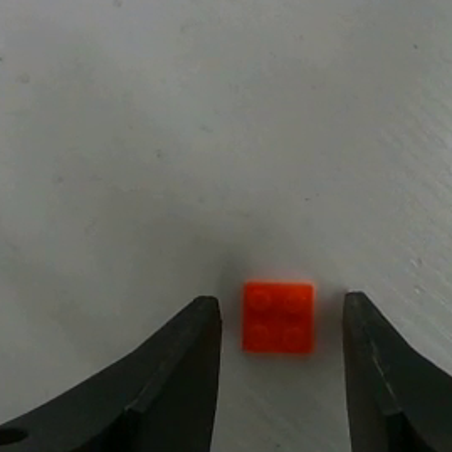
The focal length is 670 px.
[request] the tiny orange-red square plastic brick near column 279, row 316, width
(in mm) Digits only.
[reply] 16
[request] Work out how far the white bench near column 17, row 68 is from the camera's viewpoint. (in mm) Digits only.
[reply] 158
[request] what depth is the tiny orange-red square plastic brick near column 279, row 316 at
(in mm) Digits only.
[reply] 152
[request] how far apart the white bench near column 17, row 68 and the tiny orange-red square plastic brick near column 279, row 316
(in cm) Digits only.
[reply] 8.6
